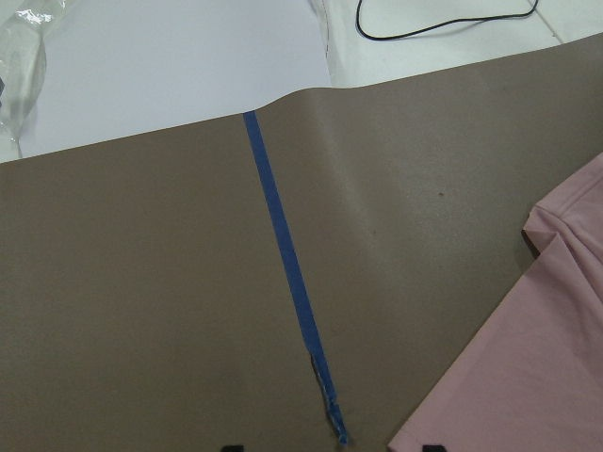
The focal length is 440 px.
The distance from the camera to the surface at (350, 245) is 30.5 cm.
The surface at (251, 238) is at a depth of 30.9 cm.
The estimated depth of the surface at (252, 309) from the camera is 28.6 cm.
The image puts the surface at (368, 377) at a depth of 26.5 cm.
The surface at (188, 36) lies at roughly 54.3 cm from the camera.
